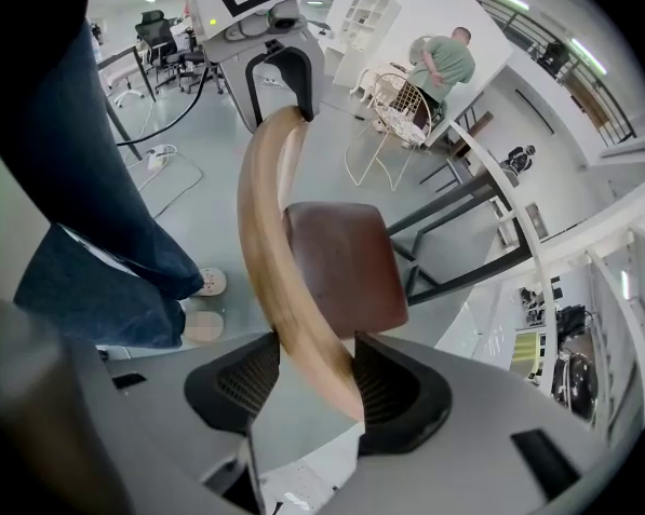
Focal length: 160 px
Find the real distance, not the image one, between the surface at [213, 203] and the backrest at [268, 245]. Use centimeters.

89.6cm

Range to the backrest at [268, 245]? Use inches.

4.0in

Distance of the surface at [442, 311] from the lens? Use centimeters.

109.2cm

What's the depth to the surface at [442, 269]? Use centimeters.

118.8cm

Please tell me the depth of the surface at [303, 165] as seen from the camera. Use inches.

42.4in

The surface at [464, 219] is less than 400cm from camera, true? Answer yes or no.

Yes

